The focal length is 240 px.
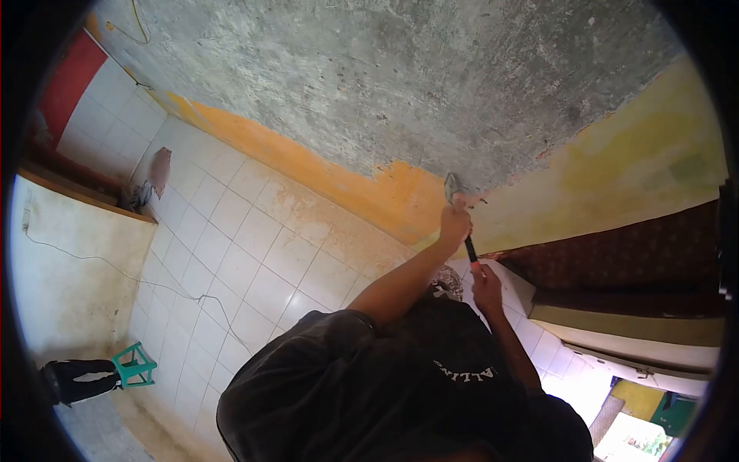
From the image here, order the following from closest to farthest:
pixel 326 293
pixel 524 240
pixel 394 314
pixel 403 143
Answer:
pixel 394 314 < pixel 403 143 < pixel 524 240 < pixel 326 293

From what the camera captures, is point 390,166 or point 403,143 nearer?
point 403,143

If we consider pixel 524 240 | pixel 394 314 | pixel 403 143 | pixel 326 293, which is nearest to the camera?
pixel 394 314

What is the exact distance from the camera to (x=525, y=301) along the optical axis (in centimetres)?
147.4

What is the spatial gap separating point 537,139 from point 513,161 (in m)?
0.077

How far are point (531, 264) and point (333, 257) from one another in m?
1.325

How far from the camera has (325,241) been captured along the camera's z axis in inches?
58.05

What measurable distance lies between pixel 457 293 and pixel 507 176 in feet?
3.863

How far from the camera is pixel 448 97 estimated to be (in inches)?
11.69

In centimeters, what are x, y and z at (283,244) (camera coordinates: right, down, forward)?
(-58.6, 3.8, 147.0)

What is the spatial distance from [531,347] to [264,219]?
223.5cm

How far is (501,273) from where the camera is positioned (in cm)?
147.0

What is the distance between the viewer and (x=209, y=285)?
1396 mm

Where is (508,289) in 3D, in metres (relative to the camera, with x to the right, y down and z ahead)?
(0.962, 0.363, 1.475)

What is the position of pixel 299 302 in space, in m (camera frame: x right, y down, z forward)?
(-0.473, 0.405, 1.416)

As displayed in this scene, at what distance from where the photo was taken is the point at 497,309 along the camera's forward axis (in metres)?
0.466

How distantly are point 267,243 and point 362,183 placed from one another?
921mm

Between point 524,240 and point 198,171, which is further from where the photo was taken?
point 198,171

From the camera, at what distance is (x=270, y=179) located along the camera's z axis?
5.095 ft

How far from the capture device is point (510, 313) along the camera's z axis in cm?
147.9

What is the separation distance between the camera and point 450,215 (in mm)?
501

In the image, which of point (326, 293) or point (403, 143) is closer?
point (403, 143)

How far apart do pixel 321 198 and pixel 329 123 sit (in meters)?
0.967
